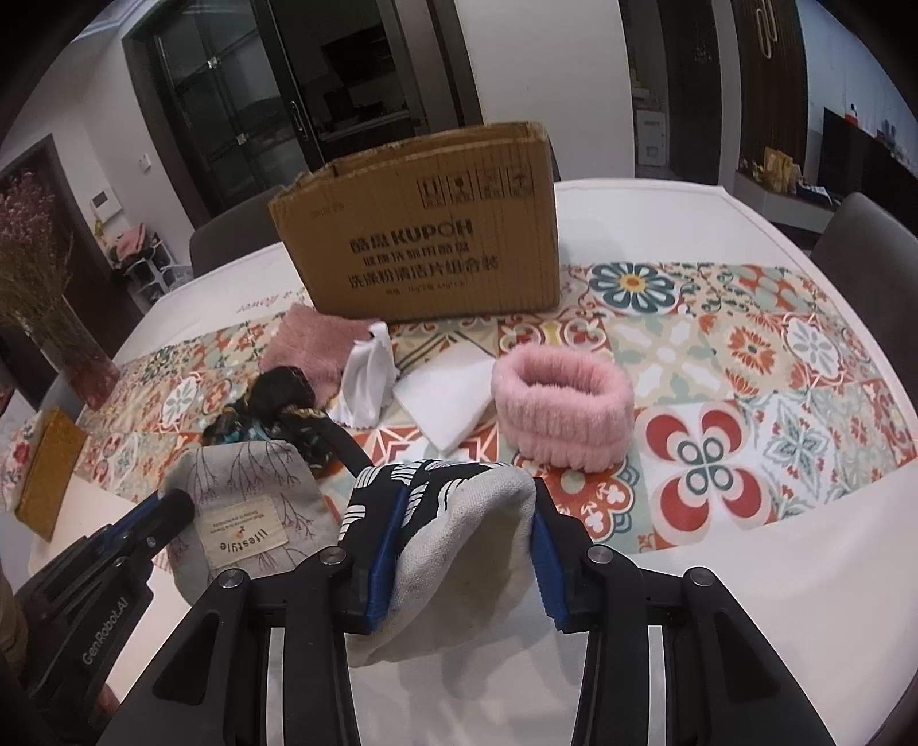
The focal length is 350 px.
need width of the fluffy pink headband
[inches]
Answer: 3.1in.
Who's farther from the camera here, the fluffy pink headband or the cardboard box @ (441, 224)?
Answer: The cardboard box.
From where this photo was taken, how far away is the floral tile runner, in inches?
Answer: 7.6in.
